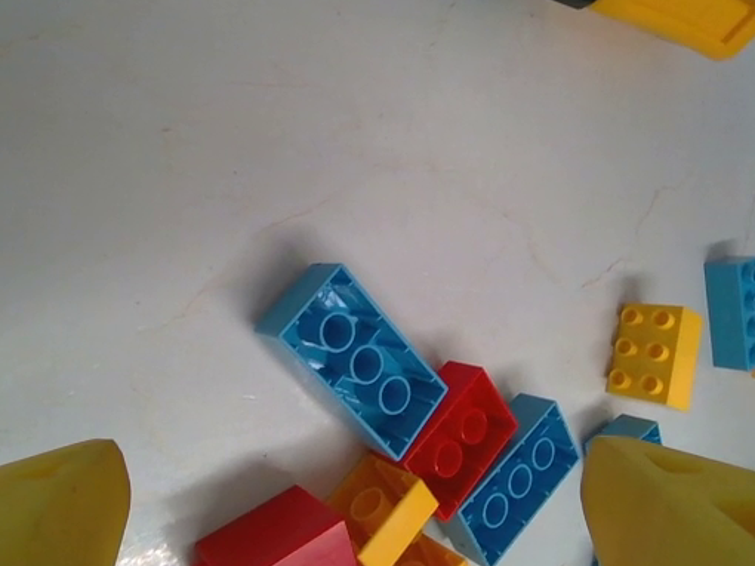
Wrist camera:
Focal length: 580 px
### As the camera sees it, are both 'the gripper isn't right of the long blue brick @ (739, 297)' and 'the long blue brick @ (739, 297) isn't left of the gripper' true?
Yes.

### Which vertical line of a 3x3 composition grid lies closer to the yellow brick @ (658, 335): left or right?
Right.

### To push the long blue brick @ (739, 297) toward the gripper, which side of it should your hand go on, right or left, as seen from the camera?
Right.

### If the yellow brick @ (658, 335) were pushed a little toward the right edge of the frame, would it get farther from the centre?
Yes.

